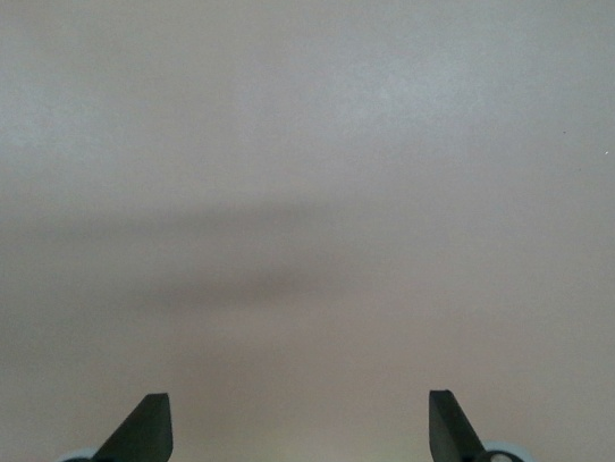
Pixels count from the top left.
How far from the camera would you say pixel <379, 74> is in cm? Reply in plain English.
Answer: In this image, the depth of pixel <379, 74> is roughly 58.2 cm.
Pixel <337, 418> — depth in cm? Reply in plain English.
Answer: The photo places pixel <337, 418> at a depth of 68.9 cm.
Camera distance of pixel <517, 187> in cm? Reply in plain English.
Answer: Measured from the camera, pixel <517, 187> is 59.7 cm away.
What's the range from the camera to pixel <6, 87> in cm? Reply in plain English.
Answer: The estimated depth of pixel <6, 87> from the camera is 62.3 cm.
